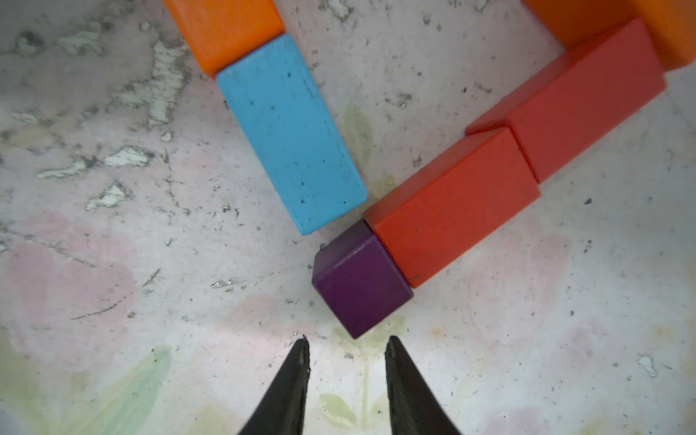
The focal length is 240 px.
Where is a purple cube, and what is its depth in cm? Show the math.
Location: (363, 287)
Opposite edges: (327, 302), (390, 255)
Size in the image = sqrt((390 - 327)^2 + (302 - 255)^2) = 79 px
True size: about 2.9 cm
Depth = focal length * true size / size in the image = 240 * 2.9 / 79 = 8.8 cm
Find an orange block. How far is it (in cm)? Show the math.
Location: (475, 186)
Opposite edges: (388, 251), (520, 153)
Size in the image = sqrt((520 - 388)^2 + (251 - 153)^2) = 164 px
True size: about 5.9 cm
Depth = focal length * true size / size in the image = 240 * 5.9 / 164 = 8.6 cm
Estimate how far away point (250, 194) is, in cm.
11.2
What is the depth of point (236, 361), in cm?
12.5
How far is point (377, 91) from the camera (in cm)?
11.0
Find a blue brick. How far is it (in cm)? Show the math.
Location: (266, 85)
Opposite edges: (257, 155), (330, 115)
Size in the image = sqrt((330 - 257)^2 + (155 - 115)^2) = 83 px
True size: about 2.8 cm
Depth = focal length * true size / size in the image = 240 * 2.8 / 83 = 8.1 cm
